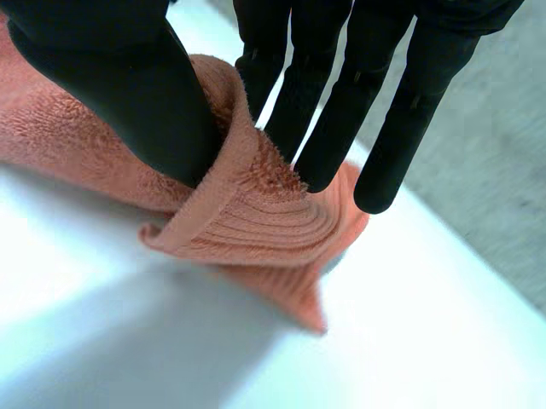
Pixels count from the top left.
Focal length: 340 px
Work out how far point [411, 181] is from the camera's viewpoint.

60.0 centimeters

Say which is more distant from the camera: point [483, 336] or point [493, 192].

point [493, 192]

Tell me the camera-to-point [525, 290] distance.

53.6 centimeters

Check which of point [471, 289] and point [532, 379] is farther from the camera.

point [471, 289]

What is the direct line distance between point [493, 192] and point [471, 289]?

19.0 centimeters

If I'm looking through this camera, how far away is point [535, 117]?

48.6 centimeters

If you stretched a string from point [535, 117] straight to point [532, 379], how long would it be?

35.6 centimeters

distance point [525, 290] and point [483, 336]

25.5 centimeters

